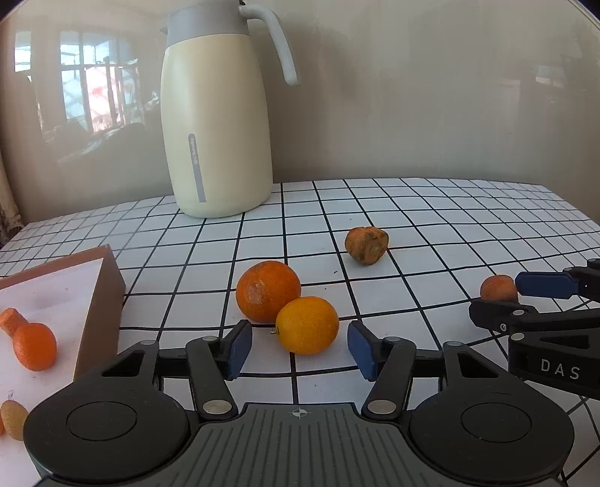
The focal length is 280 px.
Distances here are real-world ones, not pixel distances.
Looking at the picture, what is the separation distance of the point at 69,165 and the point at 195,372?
553mm

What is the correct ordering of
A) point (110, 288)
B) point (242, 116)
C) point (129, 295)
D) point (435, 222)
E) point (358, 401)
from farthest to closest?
1. point (435, 222)
2. point (242, 116)
3. point (129, 295)
4. point (110, 288)
5. point (358, 401)

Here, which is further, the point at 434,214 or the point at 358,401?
the point at 434,214

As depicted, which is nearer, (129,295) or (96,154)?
(129,295)

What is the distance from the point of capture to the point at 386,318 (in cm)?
18.5

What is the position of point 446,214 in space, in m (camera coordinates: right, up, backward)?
(0.181, 0.056, -0.312)

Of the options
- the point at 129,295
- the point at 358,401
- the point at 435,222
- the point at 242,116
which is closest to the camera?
the point at 358,401

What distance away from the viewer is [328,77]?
1.167ft

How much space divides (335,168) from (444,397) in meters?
0.42

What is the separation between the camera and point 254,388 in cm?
14.4

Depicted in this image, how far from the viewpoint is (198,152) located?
271 mm

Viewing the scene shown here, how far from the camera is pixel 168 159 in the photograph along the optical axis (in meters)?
0.29

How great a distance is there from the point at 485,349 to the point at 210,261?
9.35 inches

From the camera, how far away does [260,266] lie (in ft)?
0.58

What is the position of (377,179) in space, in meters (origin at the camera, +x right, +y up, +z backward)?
(0.119, 0.125, -0.414)

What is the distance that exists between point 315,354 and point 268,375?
1.23 inches

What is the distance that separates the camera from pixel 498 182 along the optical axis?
0.42 meters

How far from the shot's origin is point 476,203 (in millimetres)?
339

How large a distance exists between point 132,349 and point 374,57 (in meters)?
0.46

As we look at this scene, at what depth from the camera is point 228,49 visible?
0.23 metres

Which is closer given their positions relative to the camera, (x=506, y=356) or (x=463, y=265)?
(x=506, y=356)

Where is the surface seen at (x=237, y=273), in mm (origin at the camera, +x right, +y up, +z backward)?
(-53, -12, -235)

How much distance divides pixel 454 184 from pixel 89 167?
646 millimetres
